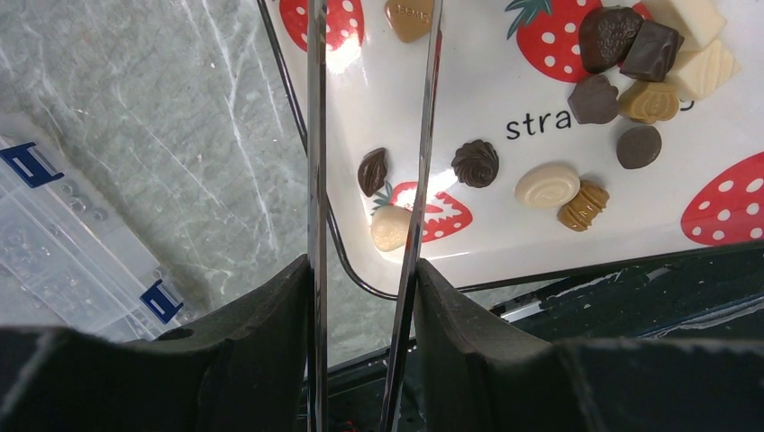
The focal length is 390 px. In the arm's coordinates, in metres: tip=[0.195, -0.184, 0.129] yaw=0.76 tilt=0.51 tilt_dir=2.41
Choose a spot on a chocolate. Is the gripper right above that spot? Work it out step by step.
Chocolate: pixel (476, 159)
Going straight down, the gripper lands at: (380, 182)
Offset right in the image ≈ 0.058 m
Offset up in the image ≈ 0.018 m
Image right, in the arm's axes = (cos(yaw), sin(yaw)) = (cos(0.76), sin(0.76)) = (0.725, 0.689)
Image up, in the arm's axes = (-sin(yaw), cos(yaw)) = (-0.689, 0.725)
Move = offset right * image right + offset up * image up = 0.058 * (0.725, 0.689) + 0.018 * (-0.689, 0.725) = (0.030, 0.053) m
Goal = tip + move = (0.195, -0.184) + (0.030, 0.053) = (0.225, -0.131) m
Distance to move = sqrt(0.030^2 + 0.053^2) = 0.061 m
Lined up (within 0.02 m)? 0.061 >= 0.02, so no
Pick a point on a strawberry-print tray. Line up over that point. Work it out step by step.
Strawberry-print tray: pixel (686, 202)
Going straight down, the gripper lands at: (380, 182)
Offset right in the image ≈ 0.199 m
Offset up in the image ≈ -0.010 m
Image right, in the arm's axes = (cos(yaw), sin(yaw)) = (cos(0.76), sin(0.76)) = (0.725, 0.689)
Image up, in the arm's axes = (-sin(yaw), cos(yaw)) = (-0.689, 0.725)
Move = offset right * image right + offset up * image up = 0.199 * (0.725, 0.689) + (-0.010) * (-0.689, 0.725) = (0.151, 0.130) m
Goal = tip + move = (0.195, -0.184) + (0.151, 0.130) = (0.346, -0.054) m
Distance to move = sqrt(0.151^2 + 0.130^2) = 0.199 m
Lined up to begin with (within 0.02 m)? 0.199 >= 0.02, so no
